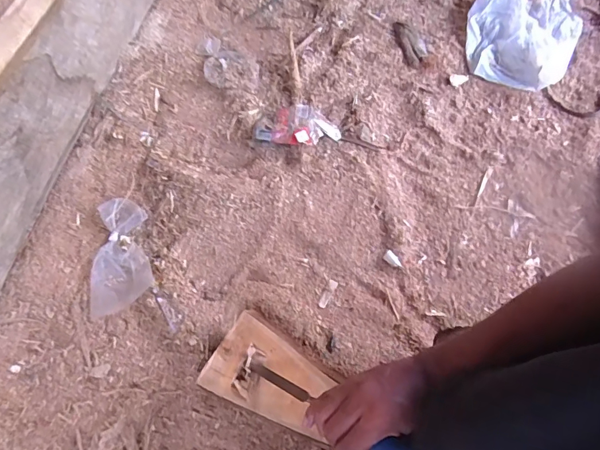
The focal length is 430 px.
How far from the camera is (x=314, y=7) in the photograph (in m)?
0.870

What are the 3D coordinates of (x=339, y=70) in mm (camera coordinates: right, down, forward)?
(70, -275, 764)

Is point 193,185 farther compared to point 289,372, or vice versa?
point 193,185

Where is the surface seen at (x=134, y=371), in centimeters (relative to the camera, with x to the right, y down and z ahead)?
(-21.5, 19.1, 56.3)

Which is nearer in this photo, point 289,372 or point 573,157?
point 289,372

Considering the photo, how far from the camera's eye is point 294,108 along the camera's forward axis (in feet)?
2.362

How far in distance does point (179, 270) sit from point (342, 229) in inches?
9.66

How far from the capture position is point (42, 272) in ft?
1.985

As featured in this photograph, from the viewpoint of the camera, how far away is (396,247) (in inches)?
24.57

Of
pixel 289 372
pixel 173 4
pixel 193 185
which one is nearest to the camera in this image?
pixel 289 372

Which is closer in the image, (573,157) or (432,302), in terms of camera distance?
(432,302)

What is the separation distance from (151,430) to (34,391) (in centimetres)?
16.2

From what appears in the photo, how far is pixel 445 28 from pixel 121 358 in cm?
78.5

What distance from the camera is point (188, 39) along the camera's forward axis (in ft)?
2.696

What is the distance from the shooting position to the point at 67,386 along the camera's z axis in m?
0.551

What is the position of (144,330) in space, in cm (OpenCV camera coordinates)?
(-21.1, 14.3, 58.6)

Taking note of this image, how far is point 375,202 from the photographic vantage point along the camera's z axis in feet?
2.147

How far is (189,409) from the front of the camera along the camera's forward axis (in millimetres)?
547

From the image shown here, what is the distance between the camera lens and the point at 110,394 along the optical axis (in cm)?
54.9

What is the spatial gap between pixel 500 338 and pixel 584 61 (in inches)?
25.08

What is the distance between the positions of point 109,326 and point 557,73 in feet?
2.673

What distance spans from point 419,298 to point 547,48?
492mm

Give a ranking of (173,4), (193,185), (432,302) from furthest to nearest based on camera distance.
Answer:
1. (173,4)
2. (193,185)
3. (432,302)
